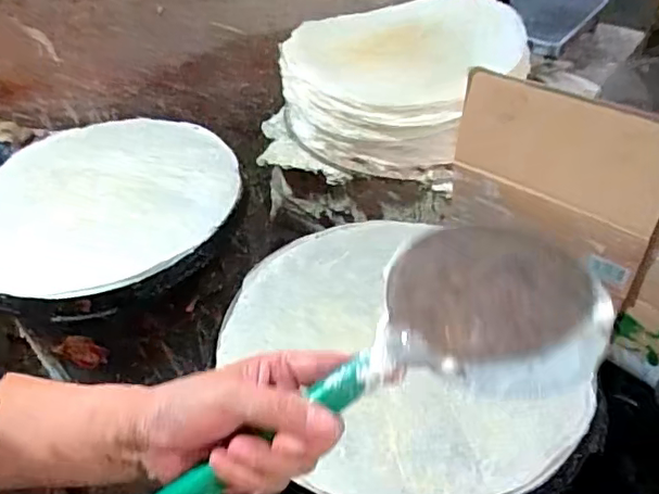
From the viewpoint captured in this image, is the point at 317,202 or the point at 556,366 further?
the point at 317,202

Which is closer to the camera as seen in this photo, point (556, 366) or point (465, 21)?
point (556, 366)

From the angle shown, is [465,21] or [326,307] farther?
[465,21]

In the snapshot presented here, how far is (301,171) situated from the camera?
96.1cm

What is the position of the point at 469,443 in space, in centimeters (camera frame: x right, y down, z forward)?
(12.2, 17.1, 52.5)

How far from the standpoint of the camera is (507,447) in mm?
524

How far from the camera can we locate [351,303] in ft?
2.170

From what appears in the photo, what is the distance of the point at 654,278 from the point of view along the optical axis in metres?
0.731

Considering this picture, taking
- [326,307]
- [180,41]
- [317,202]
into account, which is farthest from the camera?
[180,41]

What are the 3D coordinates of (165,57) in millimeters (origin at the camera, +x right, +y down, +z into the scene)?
(-345, -399, 1271)

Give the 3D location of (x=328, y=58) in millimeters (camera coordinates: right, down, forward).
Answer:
(-2, -326, 1049)

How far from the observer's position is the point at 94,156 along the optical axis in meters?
0.863

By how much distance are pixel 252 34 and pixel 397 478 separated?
105.2 cm

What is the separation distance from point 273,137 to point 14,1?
0.548 meters

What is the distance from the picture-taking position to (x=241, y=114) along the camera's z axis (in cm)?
138.4

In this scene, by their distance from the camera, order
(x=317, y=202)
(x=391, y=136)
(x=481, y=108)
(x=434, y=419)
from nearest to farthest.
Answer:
(x=434, y=419) < (x=481, y=108) < (x=391, y=136) < (x=317, y=202)

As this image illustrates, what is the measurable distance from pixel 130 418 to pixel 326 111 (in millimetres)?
661

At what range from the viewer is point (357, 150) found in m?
0.926

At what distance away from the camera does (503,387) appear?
562 millimetres

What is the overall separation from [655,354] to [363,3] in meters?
0.916

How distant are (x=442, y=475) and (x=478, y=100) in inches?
18.35

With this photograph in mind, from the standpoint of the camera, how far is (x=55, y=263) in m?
0.722

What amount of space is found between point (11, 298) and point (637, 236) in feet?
2.394
